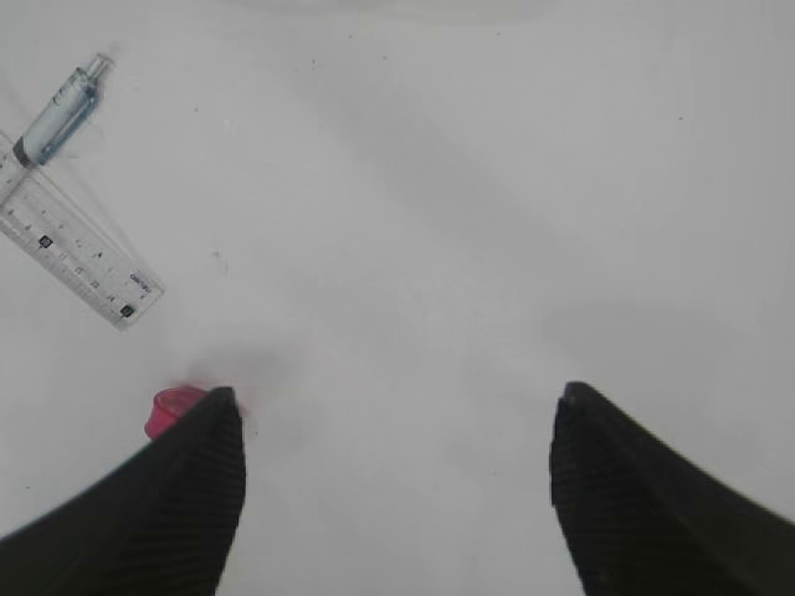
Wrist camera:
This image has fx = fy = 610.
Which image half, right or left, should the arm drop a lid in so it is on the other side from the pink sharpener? right
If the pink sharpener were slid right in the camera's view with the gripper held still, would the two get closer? yes
